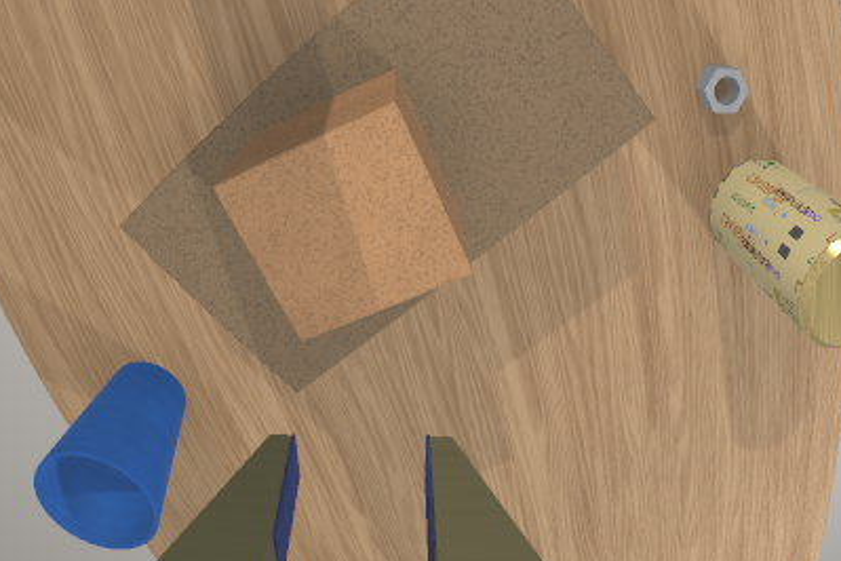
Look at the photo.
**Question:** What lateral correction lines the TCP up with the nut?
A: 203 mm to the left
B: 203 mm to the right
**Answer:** B

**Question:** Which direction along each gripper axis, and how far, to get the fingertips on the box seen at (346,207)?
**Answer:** 10 mm to the left, 7 mm up, 114 mm forward

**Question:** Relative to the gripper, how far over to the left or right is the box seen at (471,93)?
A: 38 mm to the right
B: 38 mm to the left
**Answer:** A

